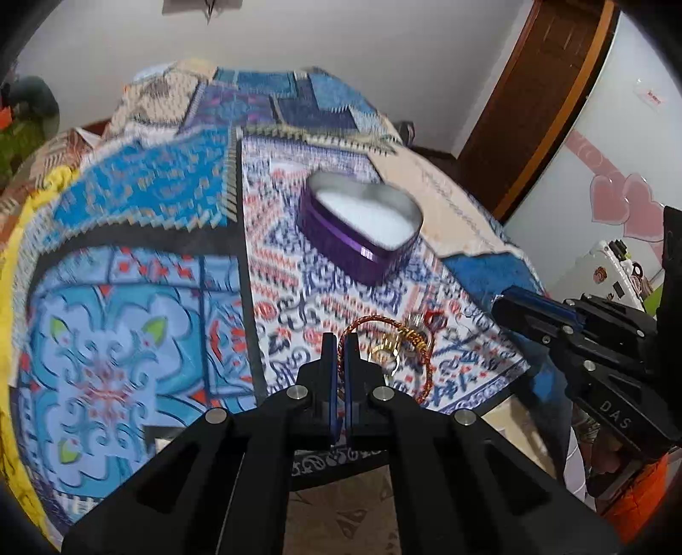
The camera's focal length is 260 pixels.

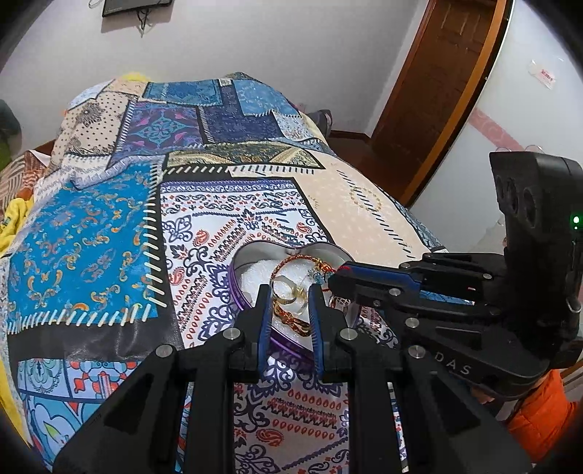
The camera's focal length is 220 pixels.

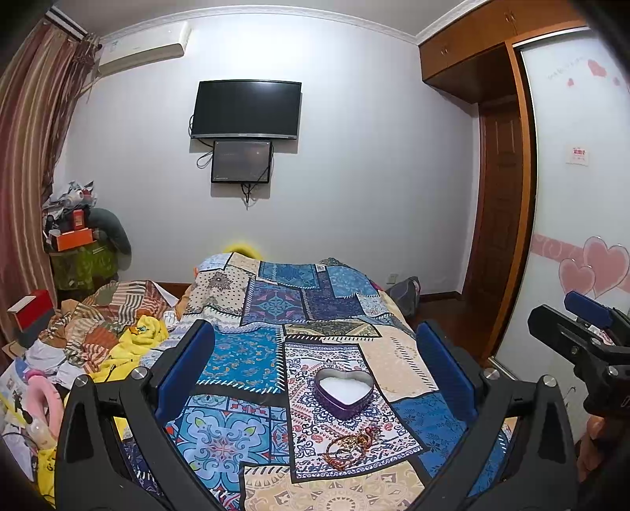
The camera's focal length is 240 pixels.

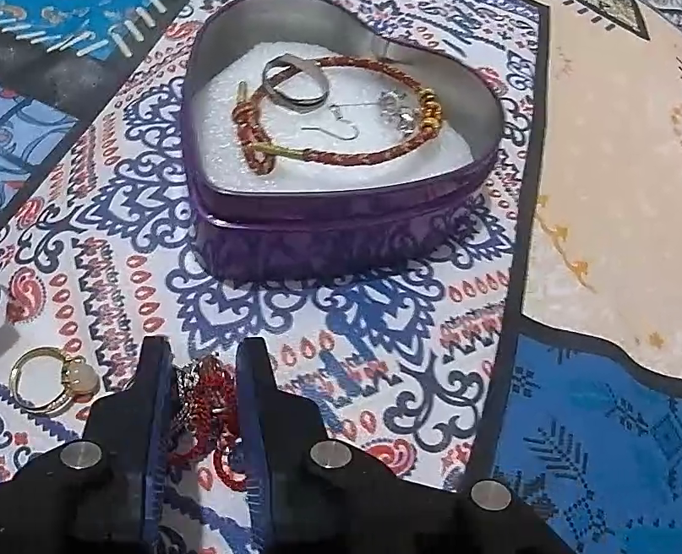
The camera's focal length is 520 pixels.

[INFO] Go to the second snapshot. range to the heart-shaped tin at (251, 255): 161 millimetres
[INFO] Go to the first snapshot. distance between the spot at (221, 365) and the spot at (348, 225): 113 millimetres
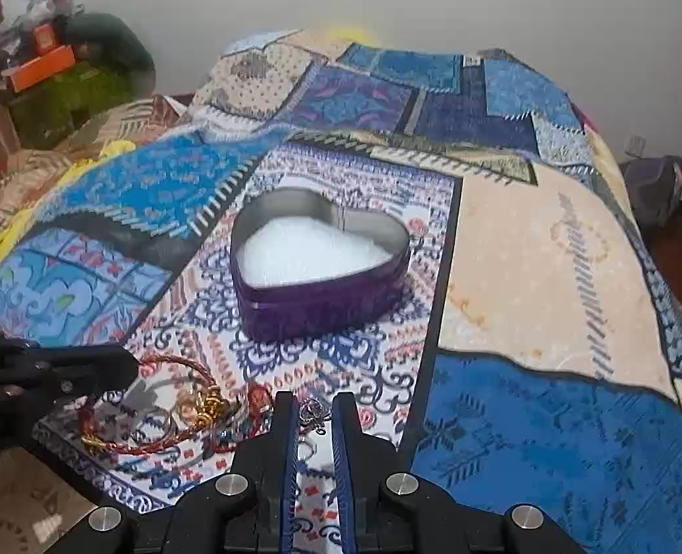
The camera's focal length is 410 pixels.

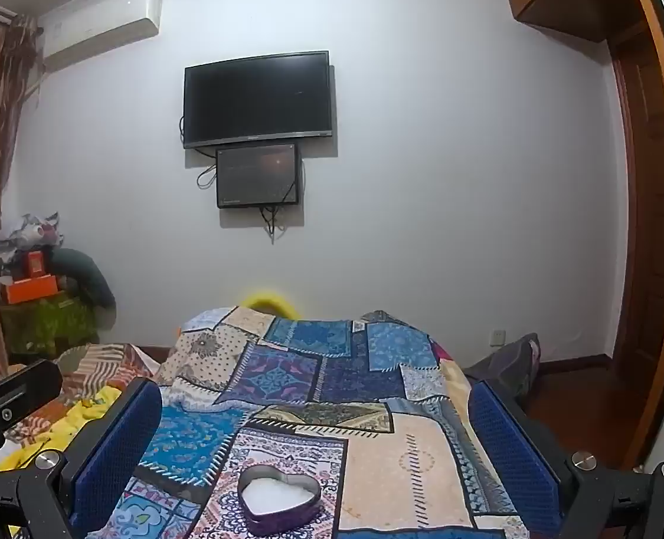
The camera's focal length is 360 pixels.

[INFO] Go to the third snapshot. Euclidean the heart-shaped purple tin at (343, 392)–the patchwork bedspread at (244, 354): 222 millimetres
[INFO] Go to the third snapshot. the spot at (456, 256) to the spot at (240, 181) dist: 2000 millimetres
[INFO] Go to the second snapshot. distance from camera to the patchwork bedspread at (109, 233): 165 millimetres
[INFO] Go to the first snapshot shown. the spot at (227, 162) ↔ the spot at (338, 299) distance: 178 millimetres
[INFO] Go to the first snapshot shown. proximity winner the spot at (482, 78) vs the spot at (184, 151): The spot at (184, 151)
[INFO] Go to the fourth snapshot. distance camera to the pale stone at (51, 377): 120 millimetres
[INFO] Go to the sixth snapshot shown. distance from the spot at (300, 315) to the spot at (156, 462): 1361 millimetres
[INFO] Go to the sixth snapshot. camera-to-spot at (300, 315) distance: 1777 millimetres
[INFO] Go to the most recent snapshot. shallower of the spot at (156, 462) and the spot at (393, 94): The spot at (156, 462)
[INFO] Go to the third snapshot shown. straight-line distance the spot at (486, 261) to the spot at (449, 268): 401 millimetres
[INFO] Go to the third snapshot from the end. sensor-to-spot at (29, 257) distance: 136 millimetres
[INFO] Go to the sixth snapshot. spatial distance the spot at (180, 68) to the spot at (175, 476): 1882 millimetres
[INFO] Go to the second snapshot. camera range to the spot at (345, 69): 1360 millimetres
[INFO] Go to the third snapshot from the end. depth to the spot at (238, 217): 119 millimetres
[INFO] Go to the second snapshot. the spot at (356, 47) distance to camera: 1213 millimetres
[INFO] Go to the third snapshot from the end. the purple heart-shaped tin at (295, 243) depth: 129 millimetres
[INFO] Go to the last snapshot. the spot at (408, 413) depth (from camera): 640 millimetres
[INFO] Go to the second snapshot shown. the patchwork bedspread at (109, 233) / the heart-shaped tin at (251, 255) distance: 151 millimetres
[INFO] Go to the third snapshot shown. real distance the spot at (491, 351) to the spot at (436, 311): 872 millimetres
